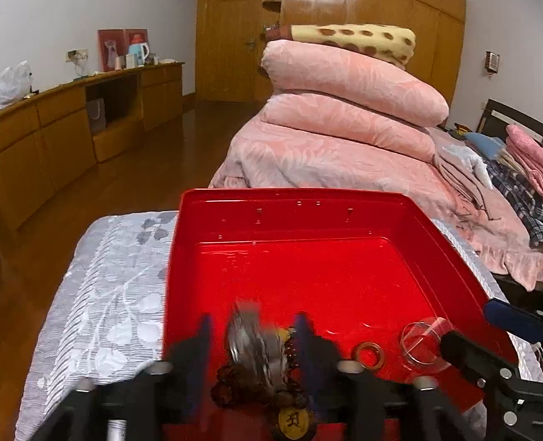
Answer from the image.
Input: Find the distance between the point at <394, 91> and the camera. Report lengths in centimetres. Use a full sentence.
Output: The z-distance from the camera to the point at <394, 91> is 68.0 centimetres.
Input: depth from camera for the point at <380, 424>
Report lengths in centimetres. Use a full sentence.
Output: The point at <380, 424> is at a depth of 4.4 centimetres.
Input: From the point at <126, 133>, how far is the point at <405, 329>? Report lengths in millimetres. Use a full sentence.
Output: The real-world distance between the point at <126, 133> and the point at <405, 329> is approximately 1978 millimetres.
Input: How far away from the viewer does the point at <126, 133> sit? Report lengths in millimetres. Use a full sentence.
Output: In camera coordinates, the point at <126, 133> has a depth of 1598 millimetres.
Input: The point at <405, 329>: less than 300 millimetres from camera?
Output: yes
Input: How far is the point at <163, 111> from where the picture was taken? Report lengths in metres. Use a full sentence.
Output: The camera sees the point at <163, 111> at a depth of 2.101 metres.
